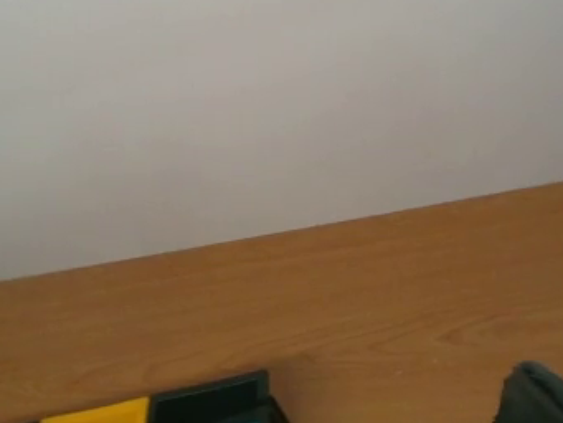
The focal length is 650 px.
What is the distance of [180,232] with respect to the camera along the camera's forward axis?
88.6 cm

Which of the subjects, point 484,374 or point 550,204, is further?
point 550,204

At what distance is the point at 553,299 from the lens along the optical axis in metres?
0.642

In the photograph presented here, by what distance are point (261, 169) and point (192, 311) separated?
193 millimetres

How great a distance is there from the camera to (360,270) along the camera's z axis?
751 mm

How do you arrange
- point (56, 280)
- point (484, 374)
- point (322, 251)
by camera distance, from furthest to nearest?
point (56, 280)
point (322, 251)
point (484, 374)

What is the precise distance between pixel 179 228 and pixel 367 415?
0.378 m

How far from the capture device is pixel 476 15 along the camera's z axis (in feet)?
2.080

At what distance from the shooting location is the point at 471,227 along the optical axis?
74.3cm

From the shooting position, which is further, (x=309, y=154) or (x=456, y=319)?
(x=309, y=154)

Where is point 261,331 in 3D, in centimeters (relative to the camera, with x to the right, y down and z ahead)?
(-2.3, 13.2, 73.4)

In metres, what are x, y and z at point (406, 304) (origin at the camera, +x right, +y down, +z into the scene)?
(0.129, 0.096, 0.695)

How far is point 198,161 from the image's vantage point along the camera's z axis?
0.797m

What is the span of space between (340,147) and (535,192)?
0.222m

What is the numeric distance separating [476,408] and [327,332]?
62.3 cm

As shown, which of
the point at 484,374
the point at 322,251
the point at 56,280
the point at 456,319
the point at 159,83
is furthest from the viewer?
the point at 56,280

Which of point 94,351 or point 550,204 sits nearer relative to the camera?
point 550,204

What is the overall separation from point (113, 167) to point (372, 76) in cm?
34.9

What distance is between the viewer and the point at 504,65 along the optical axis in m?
0.668

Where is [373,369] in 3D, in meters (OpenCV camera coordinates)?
(0.089, 0.152, 0.652)

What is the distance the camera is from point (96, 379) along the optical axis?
0.766 m

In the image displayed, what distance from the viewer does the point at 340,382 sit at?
654 mm

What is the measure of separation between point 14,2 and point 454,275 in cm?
55.6
